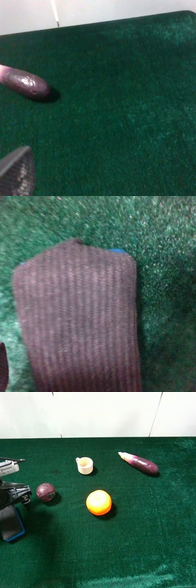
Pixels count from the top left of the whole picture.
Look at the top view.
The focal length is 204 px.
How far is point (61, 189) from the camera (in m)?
0.341
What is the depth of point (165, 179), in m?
0.354
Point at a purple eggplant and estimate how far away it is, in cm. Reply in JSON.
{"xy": [22, 83], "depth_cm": 44.6}
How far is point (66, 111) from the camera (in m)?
0.450
